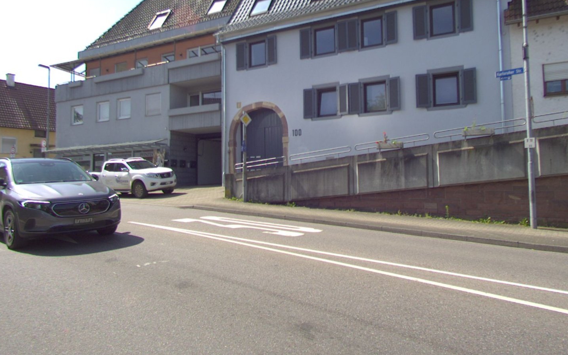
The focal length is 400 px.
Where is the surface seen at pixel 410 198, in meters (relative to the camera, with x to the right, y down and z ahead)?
(3.84, 0.63, 11.92)

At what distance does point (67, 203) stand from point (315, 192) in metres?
7.72

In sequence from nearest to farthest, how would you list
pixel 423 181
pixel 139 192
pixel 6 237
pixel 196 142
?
pixel 6 237
pixel 423 181
pixel 139 192
pixel 196 142

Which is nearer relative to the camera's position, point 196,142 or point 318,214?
point 318,214

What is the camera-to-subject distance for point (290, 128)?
60.8 feet

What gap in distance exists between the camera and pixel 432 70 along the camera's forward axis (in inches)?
606

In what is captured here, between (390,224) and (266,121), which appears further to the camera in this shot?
(266,121)

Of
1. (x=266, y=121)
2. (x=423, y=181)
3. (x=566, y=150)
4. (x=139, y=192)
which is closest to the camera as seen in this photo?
(x=566, y=150)

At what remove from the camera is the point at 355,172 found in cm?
1276

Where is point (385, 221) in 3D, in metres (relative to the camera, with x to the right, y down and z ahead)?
(2.84, 1.19, 11.04)

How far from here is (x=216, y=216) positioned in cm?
1238

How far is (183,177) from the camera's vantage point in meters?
23.4

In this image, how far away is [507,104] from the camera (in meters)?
14.1

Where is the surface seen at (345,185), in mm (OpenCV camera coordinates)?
(2002, 248, 12869)

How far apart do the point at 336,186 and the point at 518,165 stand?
208 inches

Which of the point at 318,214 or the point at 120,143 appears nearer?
the point at 318,214

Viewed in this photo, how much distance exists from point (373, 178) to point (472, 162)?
291 cm

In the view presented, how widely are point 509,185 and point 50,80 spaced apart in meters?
27.7

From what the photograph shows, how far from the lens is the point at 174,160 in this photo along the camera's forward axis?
74.9 ft

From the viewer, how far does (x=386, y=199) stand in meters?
12.3

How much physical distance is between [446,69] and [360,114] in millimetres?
3828

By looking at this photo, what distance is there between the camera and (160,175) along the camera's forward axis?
60.2 feet

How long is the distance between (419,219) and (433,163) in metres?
1.63
